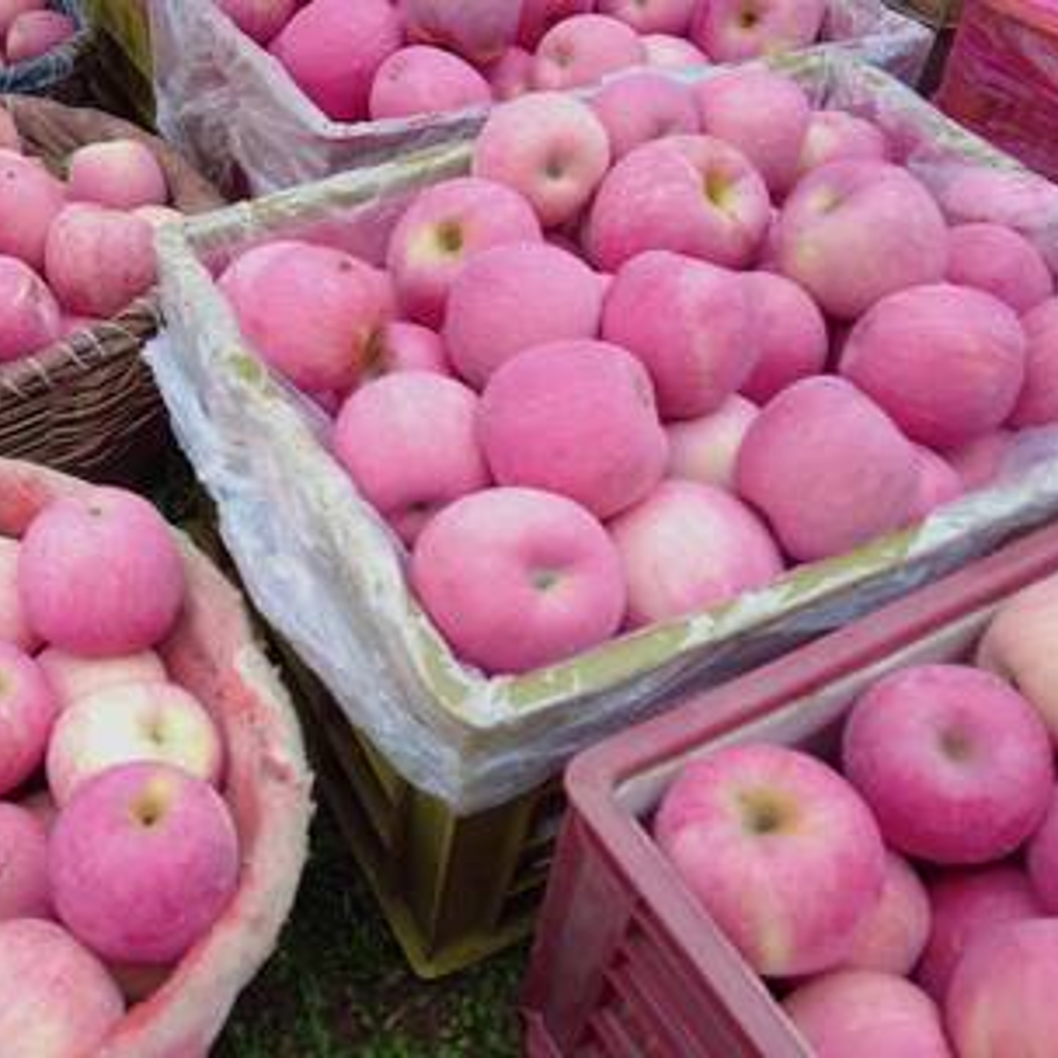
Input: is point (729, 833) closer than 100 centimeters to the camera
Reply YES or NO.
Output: YES
